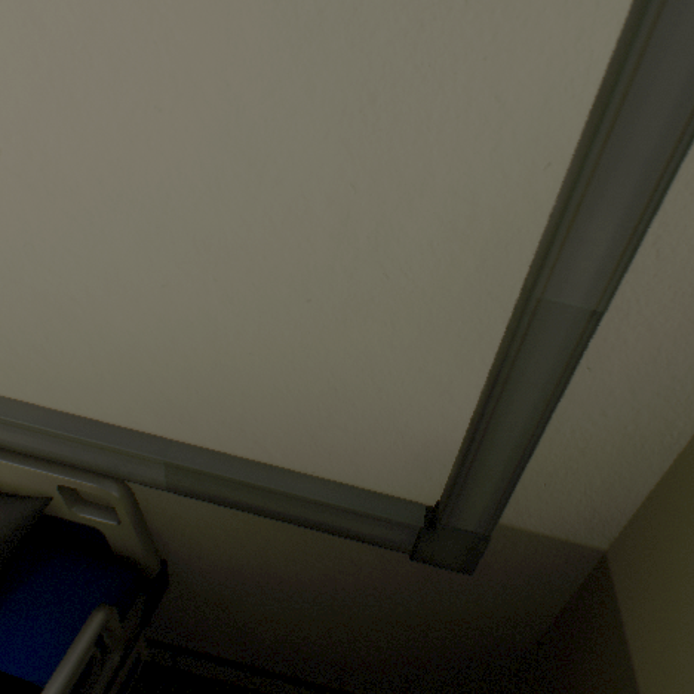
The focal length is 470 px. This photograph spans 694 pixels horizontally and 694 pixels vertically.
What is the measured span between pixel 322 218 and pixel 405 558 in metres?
0.77

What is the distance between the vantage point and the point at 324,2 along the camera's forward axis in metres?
0.49

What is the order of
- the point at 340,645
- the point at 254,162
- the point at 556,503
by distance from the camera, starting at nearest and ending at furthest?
the point at 254,162 < the point at 556,503 < the point at 340,645

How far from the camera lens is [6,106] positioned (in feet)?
2.13

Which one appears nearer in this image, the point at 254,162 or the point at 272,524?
the point at 254,162

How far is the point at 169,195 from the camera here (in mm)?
670

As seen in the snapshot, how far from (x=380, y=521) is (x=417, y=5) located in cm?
82

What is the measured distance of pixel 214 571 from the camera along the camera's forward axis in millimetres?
1257

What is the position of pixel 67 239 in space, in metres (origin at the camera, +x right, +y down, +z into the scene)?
(-0.42, -0.17, 0.76)

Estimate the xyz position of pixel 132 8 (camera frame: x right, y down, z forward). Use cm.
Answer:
(-25, -39, 54)

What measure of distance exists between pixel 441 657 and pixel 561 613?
386 mm

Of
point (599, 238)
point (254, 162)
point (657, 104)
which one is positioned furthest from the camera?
point (254, 162)

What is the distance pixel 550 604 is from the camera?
3.41ft

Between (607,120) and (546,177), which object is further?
(546,177)

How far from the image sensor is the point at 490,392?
2.25 ft

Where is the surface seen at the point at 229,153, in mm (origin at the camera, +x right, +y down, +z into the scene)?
(-152, -254, 613)

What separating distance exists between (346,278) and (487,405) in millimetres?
281

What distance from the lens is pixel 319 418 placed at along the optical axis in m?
0.86

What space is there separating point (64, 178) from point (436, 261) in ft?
1.77

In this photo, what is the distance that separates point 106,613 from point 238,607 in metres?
0.44

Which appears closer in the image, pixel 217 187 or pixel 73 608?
pixel 217 187

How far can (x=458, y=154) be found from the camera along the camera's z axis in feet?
1.78

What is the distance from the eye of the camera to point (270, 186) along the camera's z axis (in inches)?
24.6
